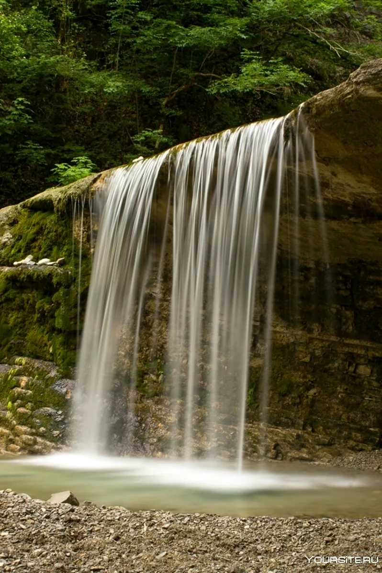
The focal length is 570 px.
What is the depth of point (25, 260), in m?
8.344
